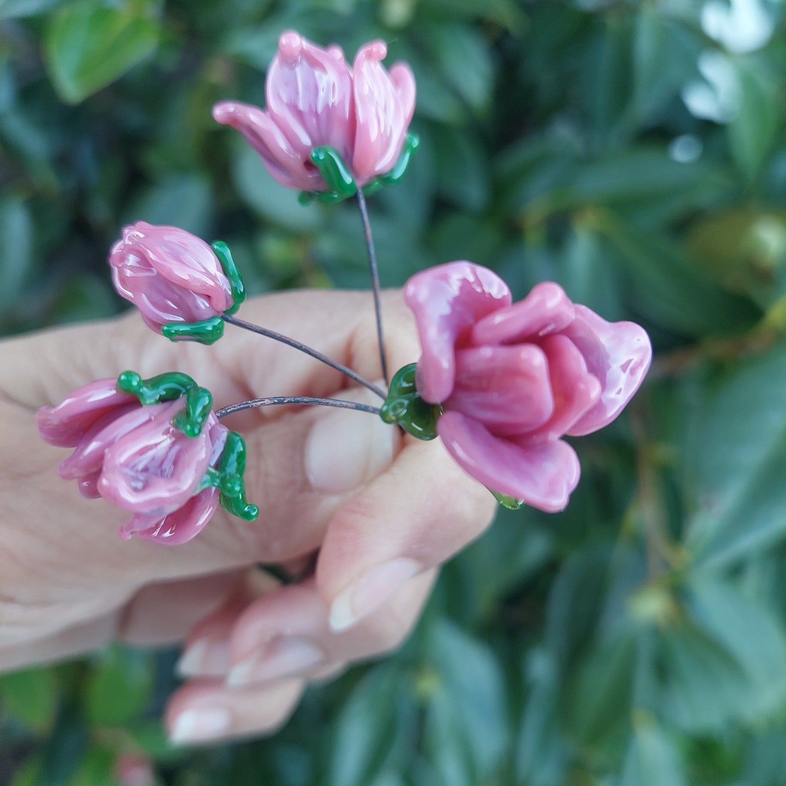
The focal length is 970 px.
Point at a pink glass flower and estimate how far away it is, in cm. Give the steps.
Pixel: (519, 377)
Opposite edges: (423, 271), (579, 476)
Size in pixels = √((579 - 423)² + (476 - 271)²) = 258 px
Actual size ≈ 3.4 cm
Distance from the camera = focal length × actual size / size in pixels = 970 × 3.4 / 258 = 12.8 cm
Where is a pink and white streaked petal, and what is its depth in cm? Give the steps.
Pixel: (512, 462)
Opposite edges: (437, 429), (572, 489)
Size in pixels = √((572 - 437)² + (489 - 429)²) = 148 px
Actual size ≈ 1.9 cm
Distance from the camera = focal length × actual size / size in pixels = 970 × 1.9 / 148 = 12.5 cm
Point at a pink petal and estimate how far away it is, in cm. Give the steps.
Pixel: (310, 97)
Opposite edges: (290, 30), (323, 187)
Size in pixels = √((323 - 290)² + (187 - 30)²) = 160 px
Actual size ≈ 2.4 cm
Distance from the camera = focal length × actual size / size in pixels = 970 × 2.4 / 160 = 14.6 cm
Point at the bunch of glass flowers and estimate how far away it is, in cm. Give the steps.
Pixel: (453, 310)
Opposite edges: (38, 413), (641, 328)
Size in pixels = √((641 - 38)² + (413 - 328)²) = 609 px
Actual size ≈ 8.4 cm
Distance from the camera = focal length × actual size / size in pixels = 970 × 8.4 / 609 = 13.4 cm
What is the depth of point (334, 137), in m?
0.148
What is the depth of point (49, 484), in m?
0.167
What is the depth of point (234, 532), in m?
0.177
